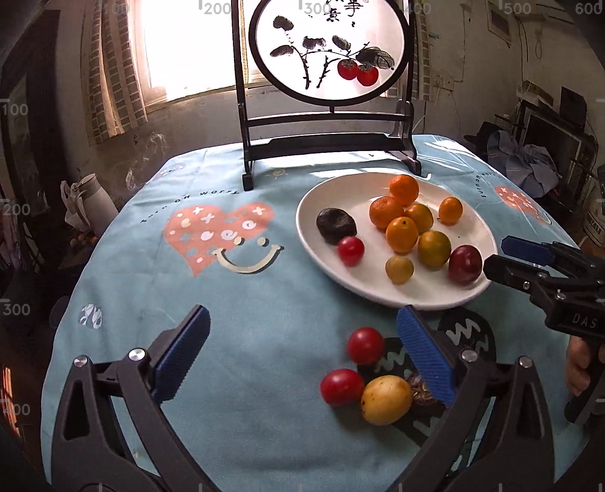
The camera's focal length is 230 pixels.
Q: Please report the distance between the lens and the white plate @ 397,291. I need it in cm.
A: The white plate @ 397,291 has a depth from the camera of 21 cm.
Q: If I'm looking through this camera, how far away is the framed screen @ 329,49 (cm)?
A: Looking through the camera, the framed screen @ 329,49 is about 32 cm away.
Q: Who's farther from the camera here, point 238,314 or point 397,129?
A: Comparing how far point 238,314 and point 397,129 are from the camera, the farther is point 397,129.
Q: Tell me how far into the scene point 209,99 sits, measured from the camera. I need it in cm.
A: Point 209,99 has a depth from the camera of 83 cm.
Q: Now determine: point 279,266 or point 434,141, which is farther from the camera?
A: Out of point 279,266 and point 434,141, the one further from the camera is point 434,141.
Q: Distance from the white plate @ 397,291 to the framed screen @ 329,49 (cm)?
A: distance from the framed screen @ 329,49 to the white plate @ 397,291 is roughly 42 cm
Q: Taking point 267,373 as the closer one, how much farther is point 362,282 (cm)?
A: The extra depth of point 362,282 over point 267,373 is 6 cm.
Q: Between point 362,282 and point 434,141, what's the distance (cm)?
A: Measured in 3D, the distance from point 362,282 to point 434,141 is 61 cm.
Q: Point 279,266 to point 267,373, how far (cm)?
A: Measured in 3D, the distance from point 279,266 to point 267,373 is 12 cm.
